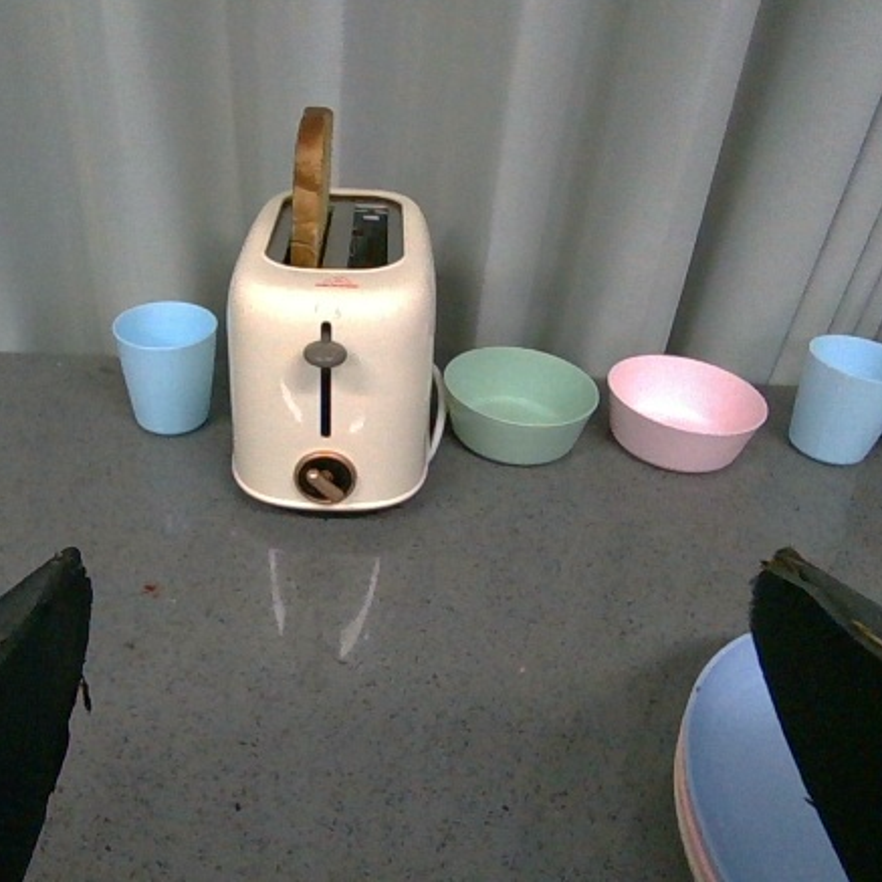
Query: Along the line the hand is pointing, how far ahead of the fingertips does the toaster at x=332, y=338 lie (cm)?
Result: Approx. 34.0cm.
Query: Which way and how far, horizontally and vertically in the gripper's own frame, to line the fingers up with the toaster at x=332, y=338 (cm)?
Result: 1.7cm left and 12.5cm down.
